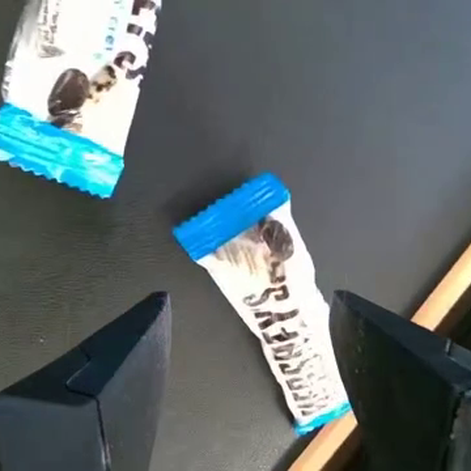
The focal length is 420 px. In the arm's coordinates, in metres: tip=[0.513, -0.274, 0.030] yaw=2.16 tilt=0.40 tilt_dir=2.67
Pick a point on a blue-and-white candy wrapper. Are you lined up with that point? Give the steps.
Blue-and-white candy wrapper: pixel (58, 131)
Going straight down, the gripper lands at: (236, 292)
Error right in the image ≈ -0.045 m
Error up in the image ≈ 0.044 m
Image right, in the arm's axes = (cos(yaw), sin(yaw)) = (cos(2.16), sin(2.16)) = (-0.556, 0.831)
Image up, in the arm's axes = (-sin(yaw), cos(yaw)) = (-0.831, -0.556)
Move = error right × image right + error up × image up = -0.045 × (-0.556, 0.831) + 0.044 × (-0.831, -0.556) = (-0.012, -0.062) m
Target = tip + move = (0.513, -0.274) + (-0.012, -0.062) = (0.501, -0.336) m
Length of the move = √((-0.012)² + (-0.062)²) = 0.063 m
Lined up (within 0.02 m)? 0.063 ≥ 0.02, so no
